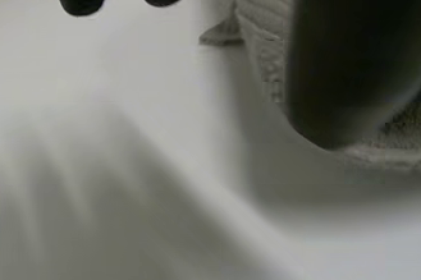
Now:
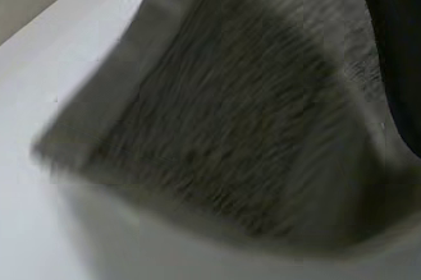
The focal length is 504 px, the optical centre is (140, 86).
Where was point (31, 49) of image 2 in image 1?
out of view
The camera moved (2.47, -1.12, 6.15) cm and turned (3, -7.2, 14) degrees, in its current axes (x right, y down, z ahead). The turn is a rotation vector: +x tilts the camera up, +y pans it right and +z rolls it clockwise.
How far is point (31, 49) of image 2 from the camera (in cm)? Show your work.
Same point in image 1: out of view, so can't triangulate
Depth by eye ≈ 48.8 cm
